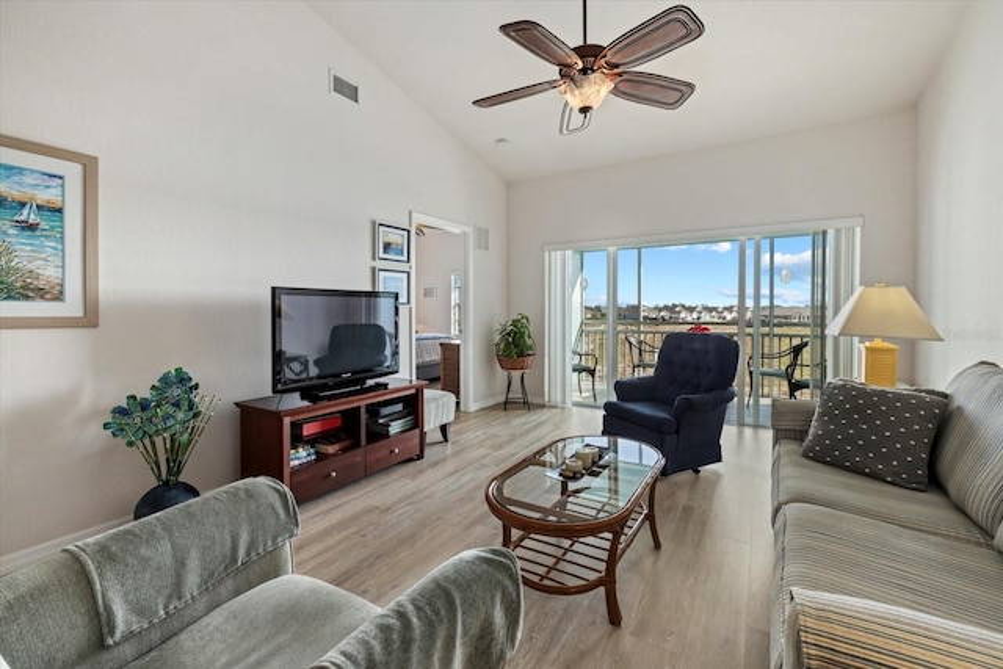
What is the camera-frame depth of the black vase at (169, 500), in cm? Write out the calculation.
Opposite edges: (132, 516), (198, 489)
Actual span parallel to the image plane: about 35.6 cm
Apparent span = sqrt((198 - 132)^2 + (516 - 489)^2) = 71 px
Focal length: about 460 px
Depth = focal length * actual span / apparent span = 460 * 35.6 / 71 = 230.6 cm
